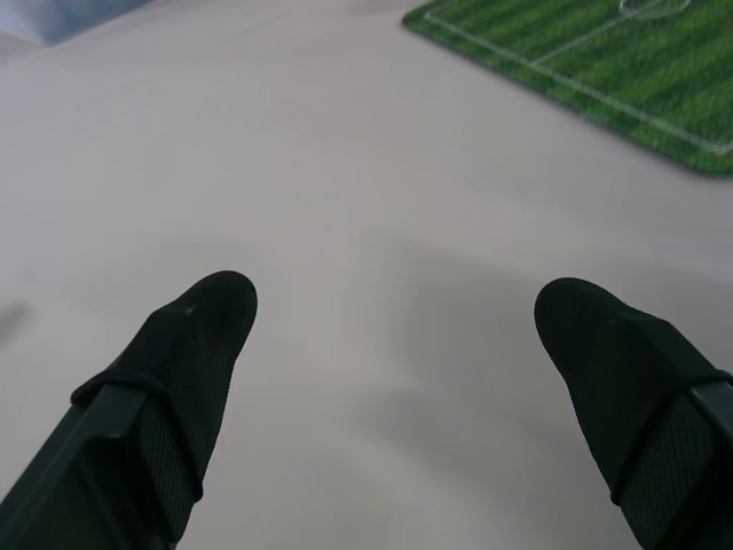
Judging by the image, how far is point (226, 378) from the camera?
0.291 ft

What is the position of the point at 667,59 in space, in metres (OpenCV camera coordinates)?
(0.161, -0.117, 0.239)

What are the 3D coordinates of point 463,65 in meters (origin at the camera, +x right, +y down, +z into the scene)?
(0.058, -0.128, 0.271)

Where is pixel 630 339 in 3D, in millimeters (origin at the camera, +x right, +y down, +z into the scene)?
(43, 10, 74)

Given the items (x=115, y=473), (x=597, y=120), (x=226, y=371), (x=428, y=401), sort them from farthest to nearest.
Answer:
(x=597, y=120) > (x=428, y=401) > (x=226, y=371) > (x=115, y=473)

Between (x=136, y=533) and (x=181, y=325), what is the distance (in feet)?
0.098

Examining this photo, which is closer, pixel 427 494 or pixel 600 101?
pixel 427 494

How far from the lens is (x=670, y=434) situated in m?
0.063

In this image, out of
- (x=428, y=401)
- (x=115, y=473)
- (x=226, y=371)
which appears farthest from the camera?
(x=428, y=401)

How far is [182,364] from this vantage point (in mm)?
69

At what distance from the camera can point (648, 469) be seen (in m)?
0.067

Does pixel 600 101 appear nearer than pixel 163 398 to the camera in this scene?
No

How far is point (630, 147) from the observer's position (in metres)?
0.204

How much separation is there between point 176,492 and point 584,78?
0.272 m

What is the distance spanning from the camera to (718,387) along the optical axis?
0.203 ft

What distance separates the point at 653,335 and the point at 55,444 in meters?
0.088

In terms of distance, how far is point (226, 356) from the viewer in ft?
0.293

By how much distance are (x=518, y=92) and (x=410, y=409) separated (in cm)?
19.4

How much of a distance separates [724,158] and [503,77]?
0.396 feet

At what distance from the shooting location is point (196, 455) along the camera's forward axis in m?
0.072

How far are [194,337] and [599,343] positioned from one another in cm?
7.1

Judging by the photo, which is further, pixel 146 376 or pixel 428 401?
pixel 428 401

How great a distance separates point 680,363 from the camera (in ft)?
0.214
